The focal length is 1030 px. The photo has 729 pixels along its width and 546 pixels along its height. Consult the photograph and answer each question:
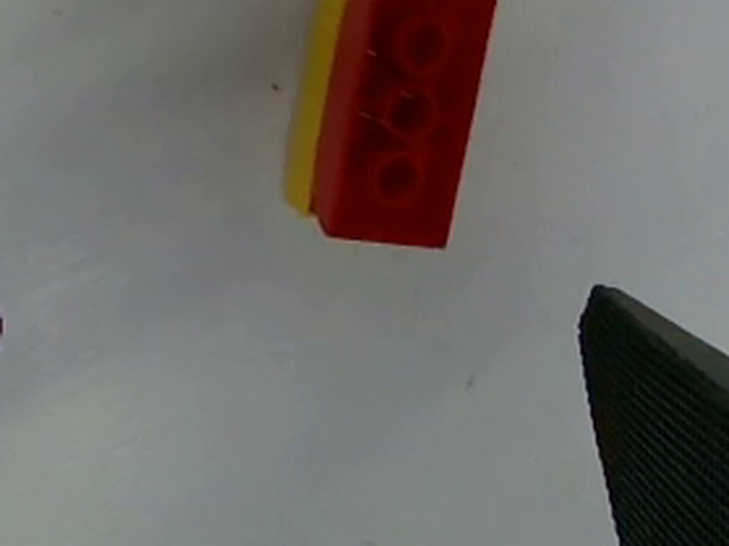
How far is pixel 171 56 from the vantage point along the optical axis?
0.836 ft

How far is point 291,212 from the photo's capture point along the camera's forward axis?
27.9 cm

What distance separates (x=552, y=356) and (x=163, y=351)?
12.1 centimetres

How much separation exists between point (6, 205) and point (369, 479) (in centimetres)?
13.5

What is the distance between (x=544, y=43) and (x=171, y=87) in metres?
0.107

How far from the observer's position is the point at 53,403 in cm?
27.4

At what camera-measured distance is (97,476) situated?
28.4 centimetres

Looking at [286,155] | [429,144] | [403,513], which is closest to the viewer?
[429,144]

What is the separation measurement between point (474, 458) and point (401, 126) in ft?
0.418

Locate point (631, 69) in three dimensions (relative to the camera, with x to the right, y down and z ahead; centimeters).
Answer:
(7.9, -6.1, 30.1)

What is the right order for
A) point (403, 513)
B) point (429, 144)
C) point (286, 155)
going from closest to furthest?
point (429, 144) < point (286, 155) < point (403, 513)

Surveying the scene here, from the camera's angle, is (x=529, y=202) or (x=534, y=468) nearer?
(x=529, y=202)

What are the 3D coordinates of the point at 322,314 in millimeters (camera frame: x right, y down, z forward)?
(-12, 11, 292)

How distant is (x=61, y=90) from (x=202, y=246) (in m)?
0.056

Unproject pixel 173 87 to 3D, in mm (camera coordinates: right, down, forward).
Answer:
(-49, -48, 258)

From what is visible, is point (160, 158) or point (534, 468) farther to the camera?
point (534, 468)

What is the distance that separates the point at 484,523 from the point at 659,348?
0.225 meters

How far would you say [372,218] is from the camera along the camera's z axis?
24.2cm

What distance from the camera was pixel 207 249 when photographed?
0.900 ft

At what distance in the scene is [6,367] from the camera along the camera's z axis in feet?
0.873

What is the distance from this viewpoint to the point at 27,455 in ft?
0.905

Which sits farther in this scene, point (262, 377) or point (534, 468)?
point (534, 468)

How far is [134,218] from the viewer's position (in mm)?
265
